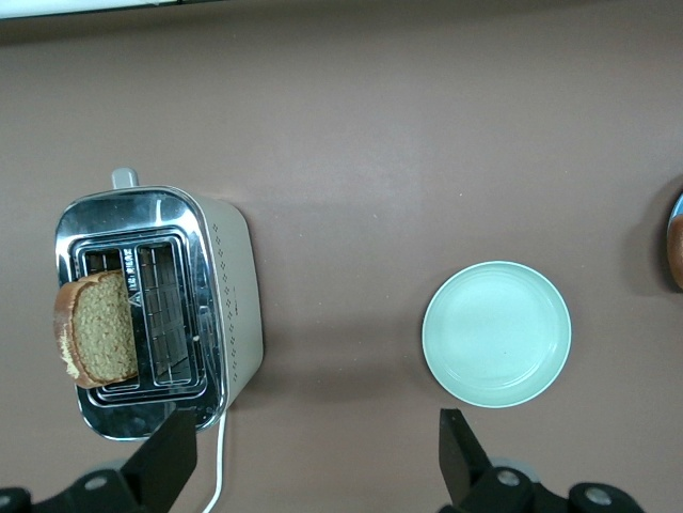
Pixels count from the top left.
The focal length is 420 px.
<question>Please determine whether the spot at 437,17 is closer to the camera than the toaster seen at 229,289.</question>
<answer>no</answer>
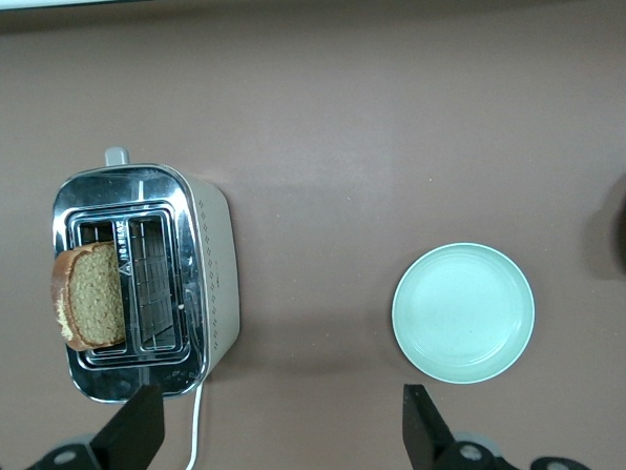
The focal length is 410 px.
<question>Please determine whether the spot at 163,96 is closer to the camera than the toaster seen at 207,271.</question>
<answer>no</answer>
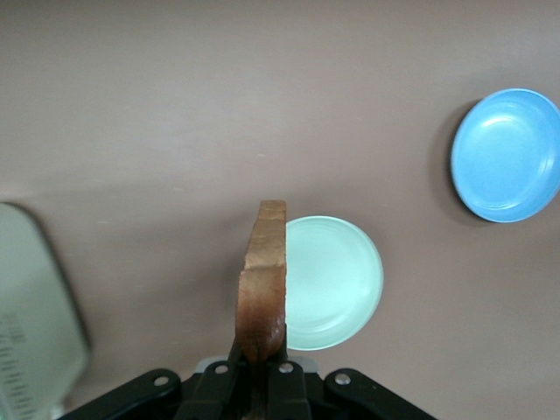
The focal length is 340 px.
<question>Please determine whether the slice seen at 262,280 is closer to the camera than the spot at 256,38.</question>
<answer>yes</answer>
